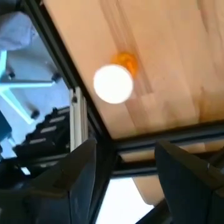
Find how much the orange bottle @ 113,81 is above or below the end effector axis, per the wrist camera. 1.0 centimeters up
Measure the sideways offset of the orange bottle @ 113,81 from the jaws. 0.6 centimeters to the left
